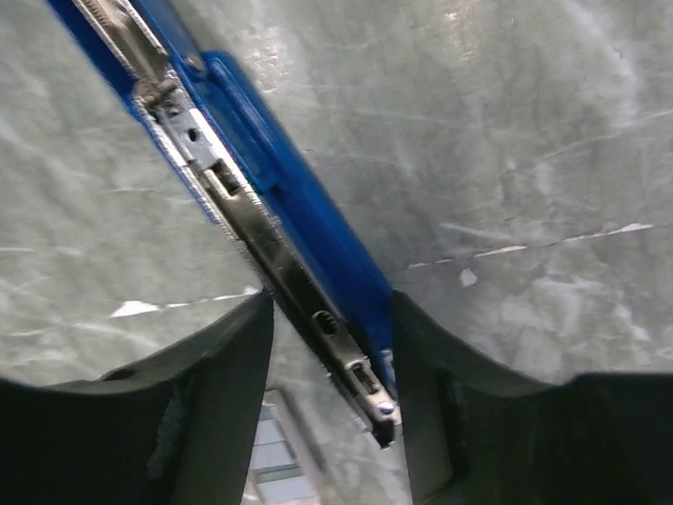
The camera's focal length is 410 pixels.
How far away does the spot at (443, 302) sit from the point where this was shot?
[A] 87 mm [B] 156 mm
[B]
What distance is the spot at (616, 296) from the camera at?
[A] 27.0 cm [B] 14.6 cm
[B]
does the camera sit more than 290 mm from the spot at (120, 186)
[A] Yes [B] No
[B]
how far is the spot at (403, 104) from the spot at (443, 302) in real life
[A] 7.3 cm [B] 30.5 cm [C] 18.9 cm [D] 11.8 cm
[A]
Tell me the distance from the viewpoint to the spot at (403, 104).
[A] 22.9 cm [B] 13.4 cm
[B]
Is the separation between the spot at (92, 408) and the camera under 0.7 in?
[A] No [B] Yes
[A]
